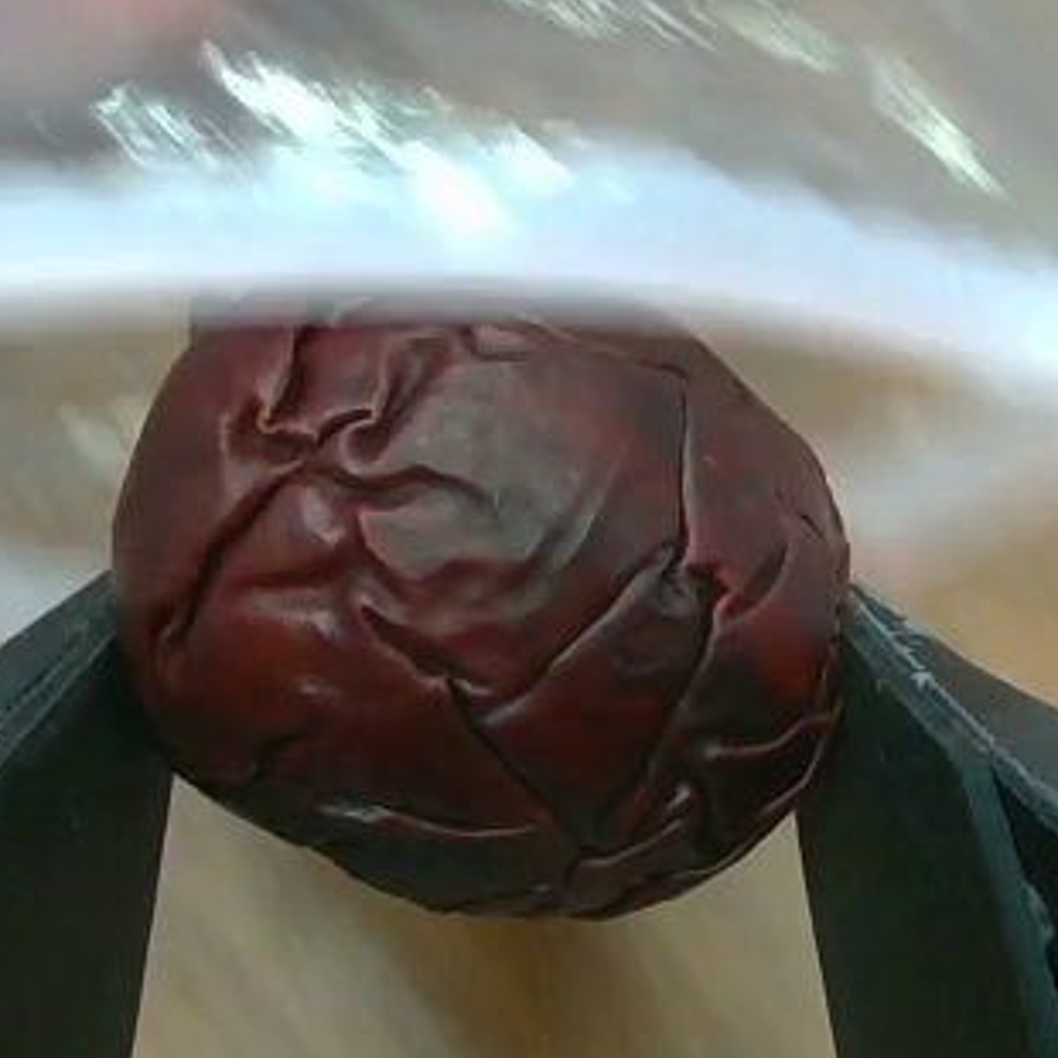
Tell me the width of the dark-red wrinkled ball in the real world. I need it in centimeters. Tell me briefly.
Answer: Looks like 6.0 cm.
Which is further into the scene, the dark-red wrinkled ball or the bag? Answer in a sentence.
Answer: The bag is further away.
